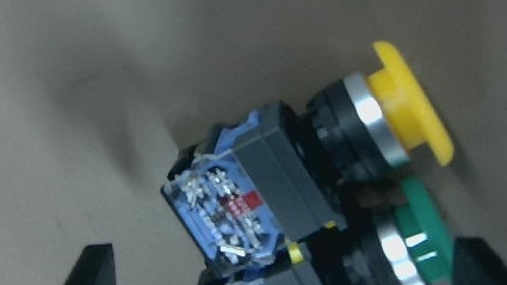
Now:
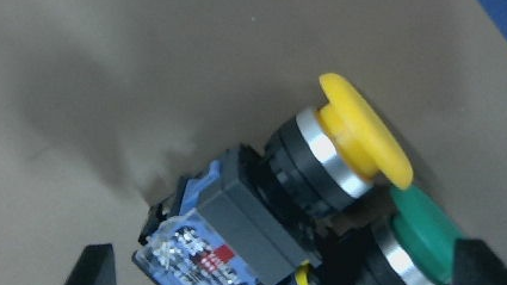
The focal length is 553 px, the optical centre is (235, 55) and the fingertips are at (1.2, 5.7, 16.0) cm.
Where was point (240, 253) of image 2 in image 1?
[268, 202]
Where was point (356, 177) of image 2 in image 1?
[397, 144]
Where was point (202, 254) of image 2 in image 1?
[229, 197]
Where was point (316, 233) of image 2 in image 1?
[341, 199]
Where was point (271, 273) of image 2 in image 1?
[295, 228]
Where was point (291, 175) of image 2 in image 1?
[332, 132]
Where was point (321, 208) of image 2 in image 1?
[357, 169]
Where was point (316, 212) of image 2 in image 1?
[351, 174]
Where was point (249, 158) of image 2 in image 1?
[287, 114]
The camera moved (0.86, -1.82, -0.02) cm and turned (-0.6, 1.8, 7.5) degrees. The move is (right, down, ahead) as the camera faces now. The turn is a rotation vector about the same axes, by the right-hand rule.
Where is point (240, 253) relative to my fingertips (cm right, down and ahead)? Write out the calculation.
Same point in image 1: (268, 202)
Lens distortion: small
With the camera's turn undone = (268, 202) rotated by (0.6, -1.8, -7.5) degrees = (269, 191)
Parallax in y = 191 − 253 = -62 px
Pixels from centre = 191 − 55 = 136 px
Depth = (focal length × move down − pixels from centre × move ahead) / parallax = (553 × (-1.82) − 136 × (-0.02)) / (-62) = (-1006.46 − (-2.72)) / (-62) = -1003.74 / (-62) = 16.2 cm
Right of the camera = (x − centre x) × depth / focal length = (240 − 235) × 16.2 / 553 = 0.1 cm
Down from the camera = (y − centre y) × depth / focal length = (253 − 55) × 16.2 / 553 = 5.8 cm
Offset = (right, down, depth) − fingertips = (0.1, 5.8, 16.2) − (1.2, 5.7, 16.0) = (-1.1, 0.1, 0.2) cm
Between the fingers? yes
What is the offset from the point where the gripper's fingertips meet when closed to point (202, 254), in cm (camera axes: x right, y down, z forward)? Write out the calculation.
Same point in image 1: (229, 197)
Lens distortion: small
With the camera's turn undone = (229, 197) rotated by (0.6, -1.8, -7.5) degrees = (230, 192)
Parallax in y = 192 − 254 = -62 px
Pixels from centre = 192 − 55 = 137 px
Depth = (focal length × move down − pixels from centre × move ahead) / parallax = (553 × (-1.82) − 137 × (-0.02)) / (-62) = (-1006.46 − (-2.74)) / (-62) = -1003.72 / (-62) = 16.2 cm
Right of the camera = (x − centre x) × depth / focal length = (202 − 235) × 16.2 / 553 = -1.0 cm
Down from the camera = (y − centre y) × depth / focal length = (254 − 55) × 16.2 / 553 = 5.8 cm
Offset = (right, down, depth) − fingertips = (-1.0, 5.8, 16.2) − (1.2, 5.7, 16.0) = (-2.2, 0.1, 0.2) cm
Between the fingers? maybe
